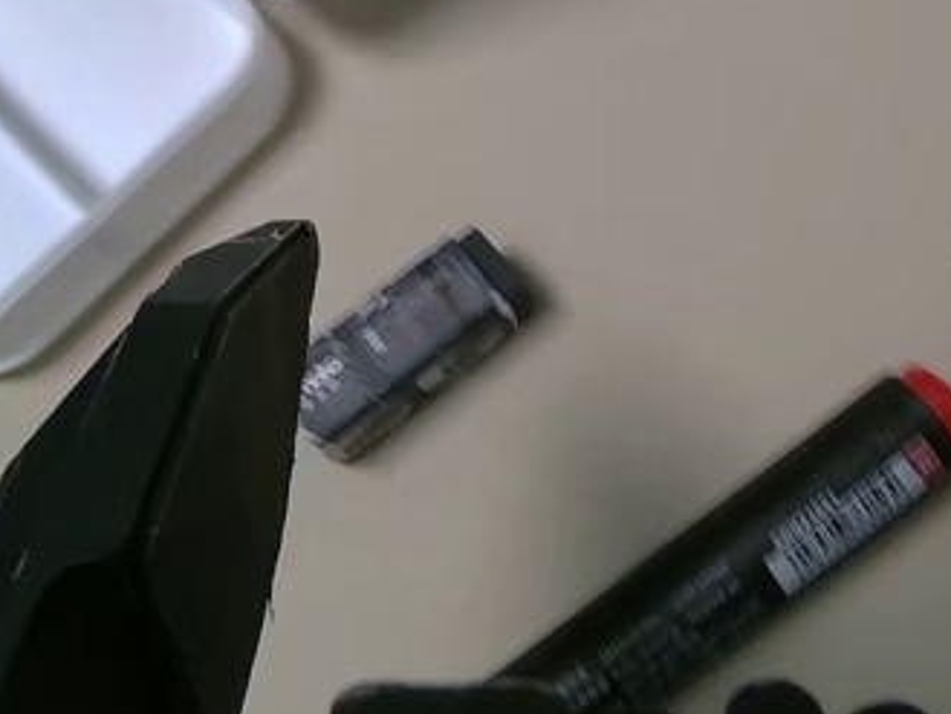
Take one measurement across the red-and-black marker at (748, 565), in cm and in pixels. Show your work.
True span ≈ 1.8 cm
Edges: (708, 512), (783, 611)
Span in pixels = sqrt((783 - 708)^2 + (611 - 512)^2) = 124 px
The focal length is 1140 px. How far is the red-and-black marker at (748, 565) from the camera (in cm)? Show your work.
Distance = focal length * true span / span in pixels = 1140 * 1.8 / 124 = 16.5 cm
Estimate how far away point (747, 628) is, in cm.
16.6
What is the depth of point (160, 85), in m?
0.223
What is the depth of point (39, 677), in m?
0.071
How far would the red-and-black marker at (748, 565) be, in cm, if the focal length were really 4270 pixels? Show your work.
Distance = focal length * true span / span in pixels = 4270 * 1.8 / 124 = 62.0 cm
